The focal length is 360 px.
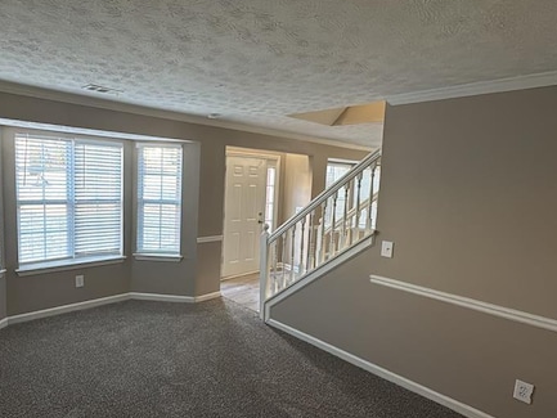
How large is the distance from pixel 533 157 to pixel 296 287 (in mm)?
2074

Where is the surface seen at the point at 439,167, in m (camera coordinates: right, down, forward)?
(1.10, -0.29, 2.75)

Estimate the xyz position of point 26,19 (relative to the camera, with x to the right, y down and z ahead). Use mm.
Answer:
(-1114, -837, 1458)

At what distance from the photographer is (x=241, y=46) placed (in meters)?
1.83

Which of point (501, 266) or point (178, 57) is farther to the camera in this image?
point (501, 266)

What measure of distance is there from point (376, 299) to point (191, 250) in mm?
2150

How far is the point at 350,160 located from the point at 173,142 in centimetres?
331

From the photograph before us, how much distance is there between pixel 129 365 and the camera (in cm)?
276

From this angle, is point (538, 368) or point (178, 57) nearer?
point (178, 57)

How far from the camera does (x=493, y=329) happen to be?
8.43 ft

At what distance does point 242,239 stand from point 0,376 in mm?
3646

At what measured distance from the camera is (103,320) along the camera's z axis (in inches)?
138

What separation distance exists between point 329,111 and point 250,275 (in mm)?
2839

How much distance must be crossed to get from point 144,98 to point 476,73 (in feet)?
7.97

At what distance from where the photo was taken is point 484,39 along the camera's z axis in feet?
5.81

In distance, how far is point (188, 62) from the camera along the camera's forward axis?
2070mm

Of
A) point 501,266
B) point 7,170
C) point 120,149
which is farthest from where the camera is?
point 120,149

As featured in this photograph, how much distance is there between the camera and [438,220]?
2.77 m

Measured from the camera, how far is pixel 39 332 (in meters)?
3.11

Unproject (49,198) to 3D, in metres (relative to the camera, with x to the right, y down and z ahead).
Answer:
(-2.35, -0.11, 3.41)

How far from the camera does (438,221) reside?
277 centimetres

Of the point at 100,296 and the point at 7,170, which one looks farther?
the point at 100,296

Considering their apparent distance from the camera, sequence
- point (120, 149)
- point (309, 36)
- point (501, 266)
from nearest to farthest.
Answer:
point (309, 36), point (501, 266), point (120, 149)
